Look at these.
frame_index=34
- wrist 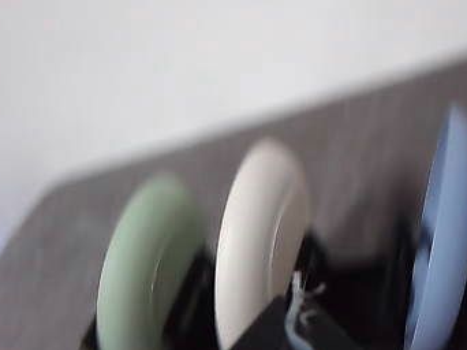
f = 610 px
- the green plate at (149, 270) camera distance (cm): 55.1
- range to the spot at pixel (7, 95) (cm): 106.6
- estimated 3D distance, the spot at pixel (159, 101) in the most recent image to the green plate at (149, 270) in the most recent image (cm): 46.5
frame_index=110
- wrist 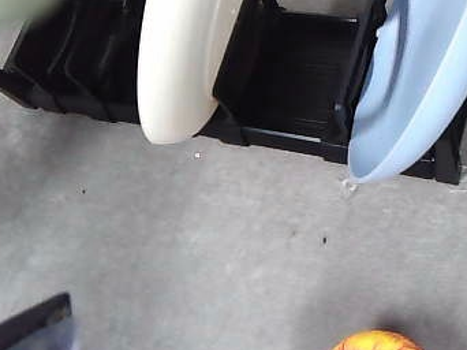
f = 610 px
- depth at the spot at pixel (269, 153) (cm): 47.7
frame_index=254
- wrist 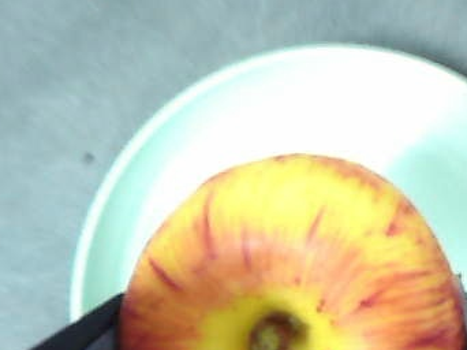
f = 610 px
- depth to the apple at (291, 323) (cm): 10.5
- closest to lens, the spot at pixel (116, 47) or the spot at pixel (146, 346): spot at pixel (146, 346)
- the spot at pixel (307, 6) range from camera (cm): 26.9
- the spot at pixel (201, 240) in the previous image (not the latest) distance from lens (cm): 47.0
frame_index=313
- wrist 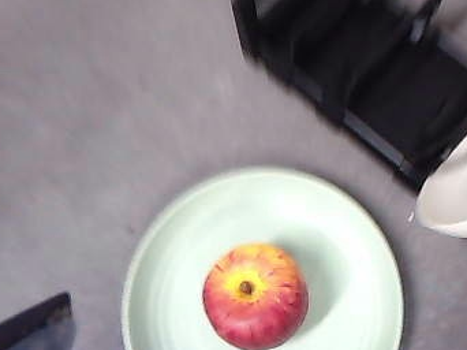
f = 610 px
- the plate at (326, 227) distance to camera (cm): 45.8
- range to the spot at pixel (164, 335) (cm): 44.6
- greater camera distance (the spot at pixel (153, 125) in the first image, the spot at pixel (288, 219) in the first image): spot at pixel (153, 125) in the first image
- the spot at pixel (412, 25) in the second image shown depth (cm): 42.6
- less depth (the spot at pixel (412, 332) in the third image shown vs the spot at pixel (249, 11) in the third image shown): spot at pixel (412, 332) in the third image shown
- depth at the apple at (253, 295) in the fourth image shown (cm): 39.1
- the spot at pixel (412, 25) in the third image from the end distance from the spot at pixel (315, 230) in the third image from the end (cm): 16.1
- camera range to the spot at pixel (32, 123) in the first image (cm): 109.5
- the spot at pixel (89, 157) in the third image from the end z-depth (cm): 53.9
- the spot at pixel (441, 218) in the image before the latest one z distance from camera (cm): 24.3
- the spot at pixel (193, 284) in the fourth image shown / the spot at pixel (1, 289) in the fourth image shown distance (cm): 14.6
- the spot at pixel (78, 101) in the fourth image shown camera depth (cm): 52.7
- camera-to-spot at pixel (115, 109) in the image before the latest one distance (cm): 28.1
